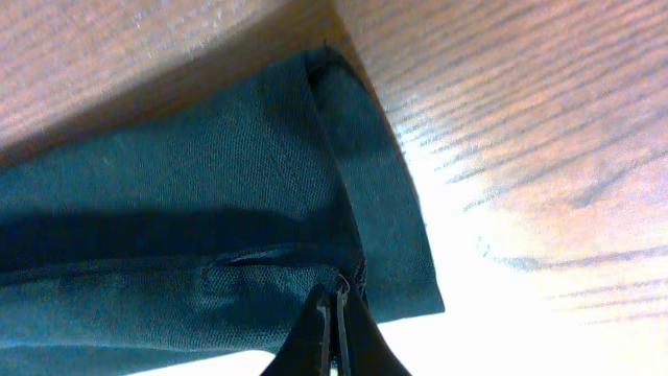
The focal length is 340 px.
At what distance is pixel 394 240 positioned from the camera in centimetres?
15.4

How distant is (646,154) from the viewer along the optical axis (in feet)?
0.466

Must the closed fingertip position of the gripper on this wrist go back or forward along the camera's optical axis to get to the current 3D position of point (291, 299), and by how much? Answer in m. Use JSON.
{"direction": "forward", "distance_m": 0.055}

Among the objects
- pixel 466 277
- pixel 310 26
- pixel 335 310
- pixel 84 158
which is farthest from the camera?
pixel 466 277

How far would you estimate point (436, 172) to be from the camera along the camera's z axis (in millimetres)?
150

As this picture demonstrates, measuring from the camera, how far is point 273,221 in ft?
0.487

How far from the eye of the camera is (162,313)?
156mm

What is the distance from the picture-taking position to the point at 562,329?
19.8 cm

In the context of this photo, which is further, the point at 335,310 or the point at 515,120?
the point at 515,120

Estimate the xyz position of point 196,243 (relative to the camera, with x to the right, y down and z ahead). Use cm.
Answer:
(-6.1, 2.6, 15.4)

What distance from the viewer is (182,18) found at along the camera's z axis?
12.3 cm

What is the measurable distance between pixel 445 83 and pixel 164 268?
14.7 centimetres

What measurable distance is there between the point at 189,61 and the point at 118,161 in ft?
0.174

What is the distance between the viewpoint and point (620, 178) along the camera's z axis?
148 millimetres

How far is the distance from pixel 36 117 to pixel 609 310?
11.97 inches

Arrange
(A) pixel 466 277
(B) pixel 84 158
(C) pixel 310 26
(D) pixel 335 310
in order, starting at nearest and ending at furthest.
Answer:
(D) pixel 335 310 < (C) pixel 310 26 < (B) pixel 84 158 < (A) pixel 466 277

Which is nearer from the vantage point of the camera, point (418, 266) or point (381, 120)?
point (381, 120)

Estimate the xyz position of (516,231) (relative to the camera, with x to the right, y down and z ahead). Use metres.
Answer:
(0.090, 0.022, 0.164)

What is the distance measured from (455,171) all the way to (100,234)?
6.46 inches

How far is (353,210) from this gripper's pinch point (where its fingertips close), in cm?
5.8

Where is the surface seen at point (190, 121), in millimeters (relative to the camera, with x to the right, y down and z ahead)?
(-56, -26, 134)

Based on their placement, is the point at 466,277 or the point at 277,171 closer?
the point at 277,171

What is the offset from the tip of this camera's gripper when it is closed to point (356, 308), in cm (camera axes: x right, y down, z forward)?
(0.6, -0.7, -1.9)

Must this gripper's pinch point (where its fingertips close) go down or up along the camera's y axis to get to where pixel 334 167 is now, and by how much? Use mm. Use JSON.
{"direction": "up", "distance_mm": 42}

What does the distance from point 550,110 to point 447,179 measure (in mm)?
48

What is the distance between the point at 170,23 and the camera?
0.124 meters

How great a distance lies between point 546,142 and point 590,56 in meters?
0.034
